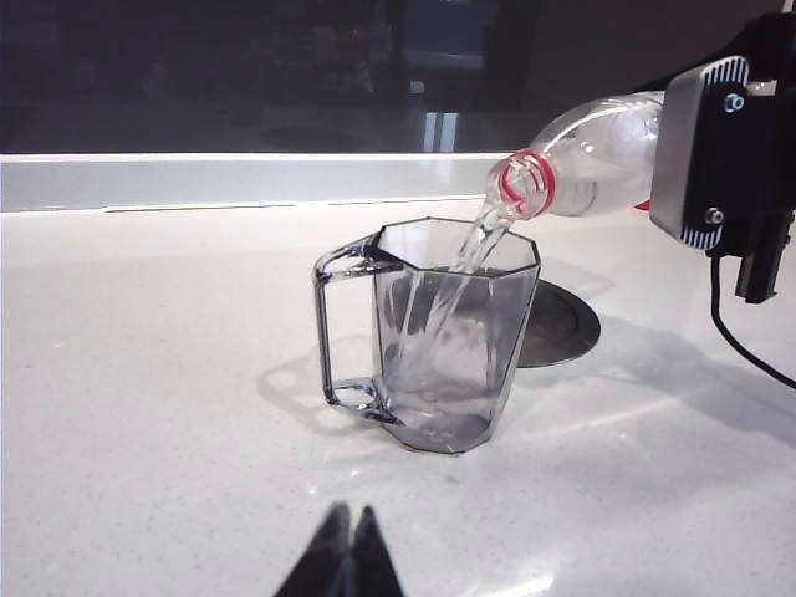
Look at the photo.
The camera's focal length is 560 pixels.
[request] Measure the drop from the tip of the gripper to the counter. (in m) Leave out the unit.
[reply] 0.118
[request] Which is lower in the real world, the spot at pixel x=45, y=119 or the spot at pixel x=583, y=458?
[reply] spot at pixel x=583, y=458
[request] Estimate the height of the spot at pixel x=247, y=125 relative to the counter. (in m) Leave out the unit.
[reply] 0.083
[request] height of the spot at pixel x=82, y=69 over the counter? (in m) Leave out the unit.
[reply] 0.134
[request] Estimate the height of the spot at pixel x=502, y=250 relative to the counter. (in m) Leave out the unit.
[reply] 0.095
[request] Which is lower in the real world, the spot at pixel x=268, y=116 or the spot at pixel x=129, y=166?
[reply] spot at pixel x=129, y=166
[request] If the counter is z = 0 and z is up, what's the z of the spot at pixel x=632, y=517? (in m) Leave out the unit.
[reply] 0.000
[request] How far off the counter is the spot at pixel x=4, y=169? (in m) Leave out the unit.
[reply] 0.042
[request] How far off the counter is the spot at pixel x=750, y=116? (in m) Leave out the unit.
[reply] 0.172
